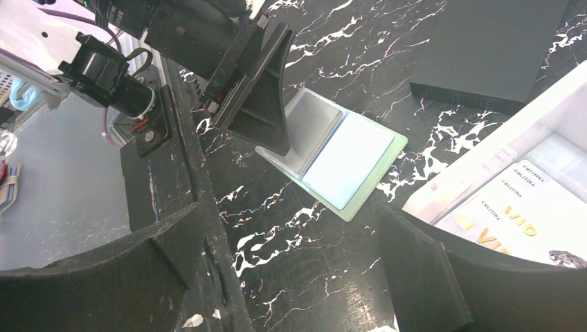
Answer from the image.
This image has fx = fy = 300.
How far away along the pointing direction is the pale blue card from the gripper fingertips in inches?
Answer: The pale blue card is 3 inches ahead.
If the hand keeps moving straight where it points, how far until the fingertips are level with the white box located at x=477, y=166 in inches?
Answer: 2 inches forward.
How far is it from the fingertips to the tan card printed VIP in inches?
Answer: Estimated at 8 inches.
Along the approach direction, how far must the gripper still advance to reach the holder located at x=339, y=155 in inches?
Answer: About 5 inches.
